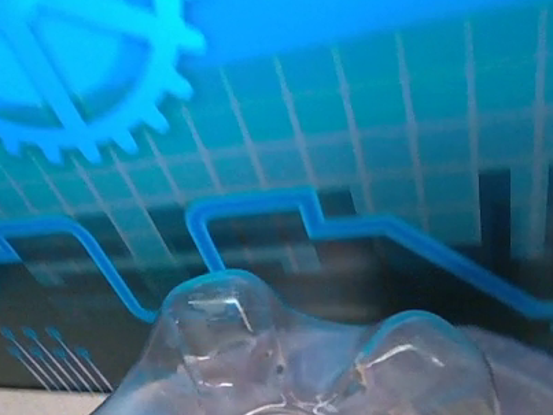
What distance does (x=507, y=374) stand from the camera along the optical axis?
0.26 m

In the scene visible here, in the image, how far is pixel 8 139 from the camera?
1.424 ft

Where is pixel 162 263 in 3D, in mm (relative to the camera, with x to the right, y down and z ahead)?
(-106, 53, 495)

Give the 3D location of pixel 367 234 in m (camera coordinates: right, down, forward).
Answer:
(0.071, 0.022, 0.421)

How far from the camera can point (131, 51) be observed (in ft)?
1.19

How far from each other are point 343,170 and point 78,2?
204 millimetres

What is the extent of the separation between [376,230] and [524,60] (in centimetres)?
15.9

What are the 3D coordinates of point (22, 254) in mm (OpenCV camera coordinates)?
(-254, 47, 531)

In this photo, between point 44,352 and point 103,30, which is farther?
point 44,352

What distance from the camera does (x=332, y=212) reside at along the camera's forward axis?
41.5 cm

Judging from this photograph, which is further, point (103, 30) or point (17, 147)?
point (17, 147)

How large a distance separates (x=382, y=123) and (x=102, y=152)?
8.49 inches

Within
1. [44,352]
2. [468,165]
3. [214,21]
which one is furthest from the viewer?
[44,352]

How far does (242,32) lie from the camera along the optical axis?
33.8cm

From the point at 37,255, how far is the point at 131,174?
170 mm

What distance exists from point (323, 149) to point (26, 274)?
1.171 ft

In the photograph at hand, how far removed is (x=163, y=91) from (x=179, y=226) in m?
0.13

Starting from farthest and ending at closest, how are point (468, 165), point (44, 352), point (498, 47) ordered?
1. point (44, 352)
2. point (468, 165)
3. point (498, 47)

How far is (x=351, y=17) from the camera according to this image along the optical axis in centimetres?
31.8

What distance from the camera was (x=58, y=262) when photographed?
528 millimetres

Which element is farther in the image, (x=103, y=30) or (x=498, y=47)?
(x=103, y=30)

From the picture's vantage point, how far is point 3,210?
1.621 feet

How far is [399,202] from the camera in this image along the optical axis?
1.295 feet
